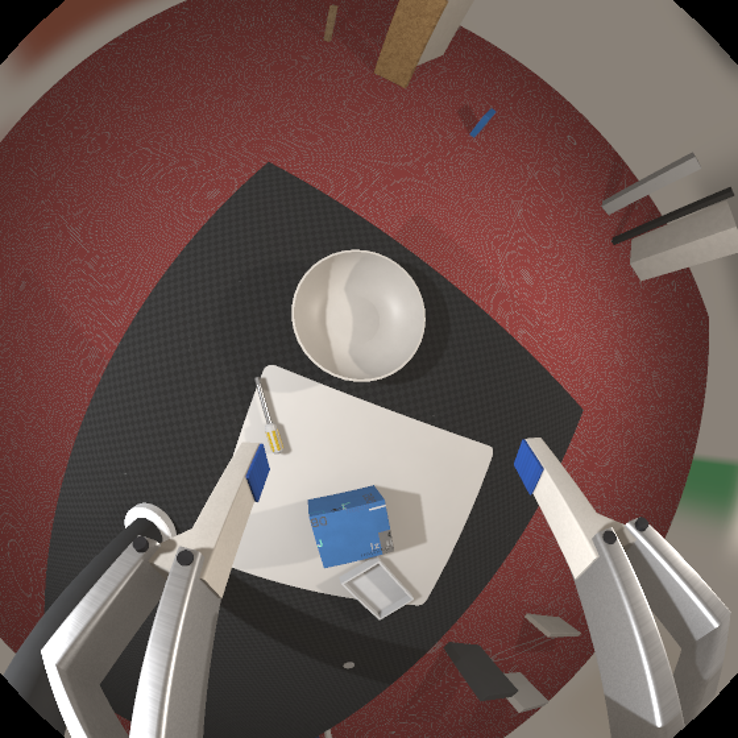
[request] How far does the box @ (351, 526) lie from the point of view of this shot, in centimetres?
[reply] 34.7 cm.
[request] Q: distance between the screwdriver @ (270, 426) and the bowl @ (359, 315), in centimetres?
[reply] 19.9 cm.
[request] How far off is the screwdriver @ (270, 426) from whoever took this picture, in centimetres?
[reply] 37.6 cm.
